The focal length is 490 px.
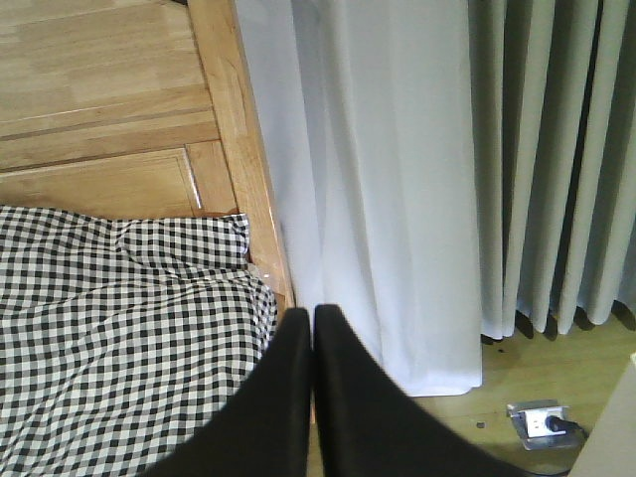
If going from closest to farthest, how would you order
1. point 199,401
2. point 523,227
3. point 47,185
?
point 199,401
point 47,185
point 523,227

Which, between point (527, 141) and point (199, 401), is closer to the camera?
point (199, 401)

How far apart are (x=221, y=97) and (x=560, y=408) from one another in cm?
99.6

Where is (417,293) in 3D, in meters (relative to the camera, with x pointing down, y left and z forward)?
(0.166, -0.237, 1.068)

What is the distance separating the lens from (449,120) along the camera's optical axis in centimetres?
93.2

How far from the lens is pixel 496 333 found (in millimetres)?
1301

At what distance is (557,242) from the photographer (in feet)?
3.880

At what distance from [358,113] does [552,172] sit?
507 mm

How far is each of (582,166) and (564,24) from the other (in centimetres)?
29.6

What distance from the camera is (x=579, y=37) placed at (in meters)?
0.956

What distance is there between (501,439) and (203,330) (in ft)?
2.527

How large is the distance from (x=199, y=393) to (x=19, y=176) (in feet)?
1.578

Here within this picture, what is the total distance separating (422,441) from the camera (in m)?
0.066

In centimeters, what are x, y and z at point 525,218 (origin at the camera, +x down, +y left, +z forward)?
(0.4, -50.0, 114.7)

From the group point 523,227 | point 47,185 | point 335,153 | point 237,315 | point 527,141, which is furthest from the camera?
point 523,227

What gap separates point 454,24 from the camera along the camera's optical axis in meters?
0.864

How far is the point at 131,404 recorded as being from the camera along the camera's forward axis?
0.685 meters

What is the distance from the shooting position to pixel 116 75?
0.786 m

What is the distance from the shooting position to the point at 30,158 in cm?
82.9

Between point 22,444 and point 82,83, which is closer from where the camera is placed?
point 22,444

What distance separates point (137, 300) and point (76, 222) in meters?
0.181

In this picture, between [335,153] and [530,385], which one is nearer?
[335,153]

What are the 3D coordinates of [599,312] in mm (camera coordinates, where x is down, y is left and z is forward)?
(248, -754, 1294)
